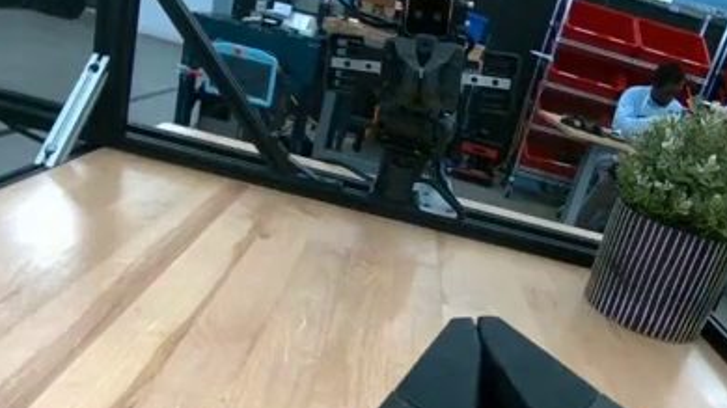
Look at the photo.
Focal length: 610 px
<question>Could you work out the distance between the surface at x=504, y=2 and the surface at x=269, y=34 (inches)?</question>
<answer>approximately 88 inches</answer>
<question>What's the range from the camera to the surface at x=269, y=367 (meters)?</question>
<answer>approximately 0.40 meters</answer>
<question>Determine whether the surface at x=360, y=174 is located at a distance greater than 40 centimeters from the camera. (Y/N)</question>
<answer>Y</answer>
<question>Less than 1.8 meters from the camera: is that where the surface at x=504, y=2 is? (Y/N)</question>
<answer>N</answer>
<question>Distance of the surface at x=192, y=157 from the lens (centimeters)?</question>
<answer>approximately 76 centimeters</answer>
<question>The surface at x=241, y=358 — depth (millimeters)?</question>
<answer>approximately 400 millimeters</answer>
